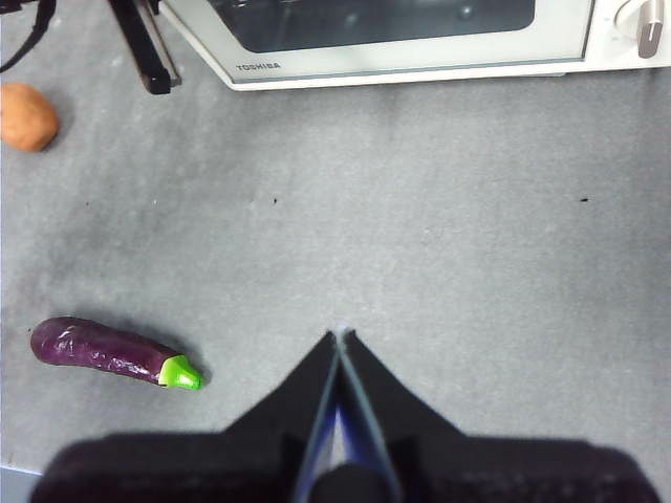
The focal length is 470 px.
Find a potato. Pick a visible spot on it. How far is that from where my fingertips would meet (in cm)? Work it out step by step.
Where the fingertips would meet: pixel (343, 341), depth ≈ 13.4 cm
Potato: pixel (26, 116), depth ≈ 50.2 cm
Forward = object depth - fingertip depth = 50.2 - 13.4 = 36.8 cm
Right of the fingertips ≈ -33.6 cm
Down from the fingertips ≈ -16.7 cm
Straight-line distance = sqrt(forward^2 + right^2 + down^2) = sqrt(36.8^2 + (-33.6)^2 + (-16.7)^2) = 52.6 cm
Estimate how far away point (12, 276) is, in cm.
49.1
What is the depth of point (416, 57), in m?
0.368
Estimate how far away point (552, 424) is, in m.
0.307
